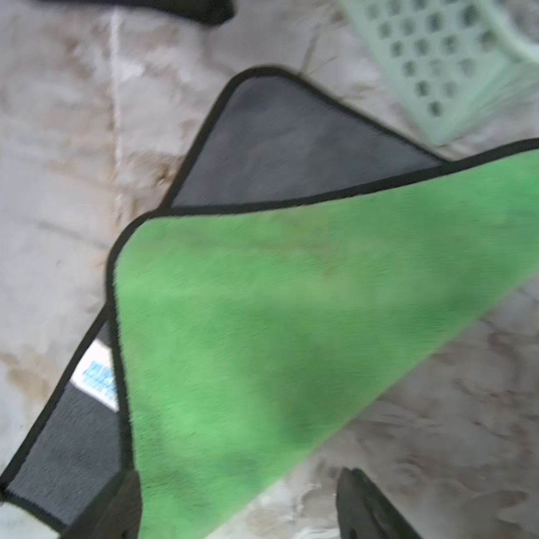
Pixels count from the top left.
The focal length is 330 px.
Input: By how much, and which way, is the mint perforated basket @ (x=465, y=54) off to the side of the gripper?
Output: Right 11.2 cm
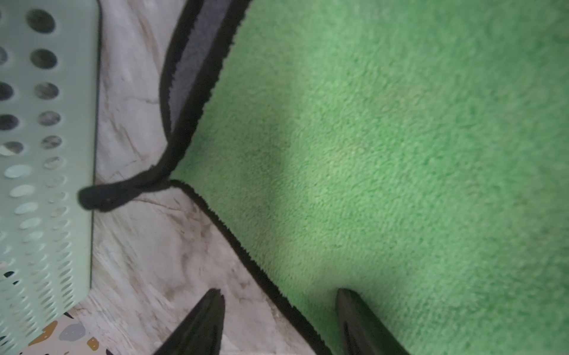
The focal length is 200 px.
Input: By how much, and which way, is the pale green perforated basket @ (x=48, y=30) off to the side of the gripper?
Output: Left 9.4 cm
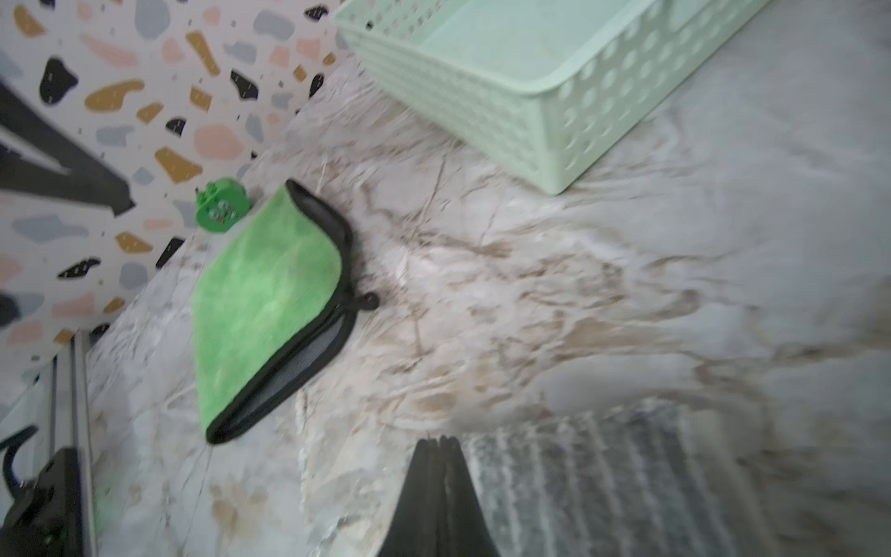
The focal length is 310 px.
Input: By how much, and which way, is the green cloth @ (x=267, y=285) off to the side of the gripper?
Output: Left 14.8 cm
